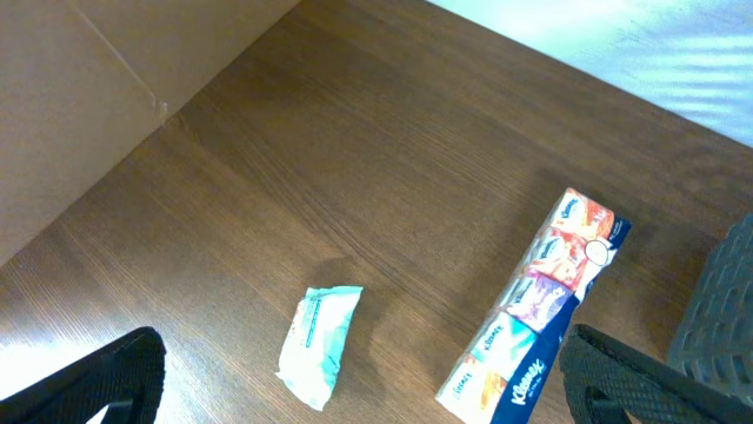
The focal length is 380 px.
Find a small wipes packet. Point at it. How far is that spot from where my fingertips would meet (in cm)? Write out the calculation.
Where the fingertips would meet: at (373, 348), depth ≈ 9.5 cm
Small wipes packet: at (314, 342), depth ≈ 38.7 cm
Ahead = object depth - fingertip depth = 38.7 - 9.5 = 29.2 cm
Right of the fingertips ≈ -6.2 cm
Down from the fingertips ≈ 9.7 cm
Distance = √(ahead² + right² + down²) = √(29.2² + (-6.2)² + 9.7²) = 31.4 cm
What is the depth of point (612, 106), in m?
0.526
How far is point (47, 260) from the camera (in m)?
0.495
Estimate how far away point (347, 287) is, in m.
0.412
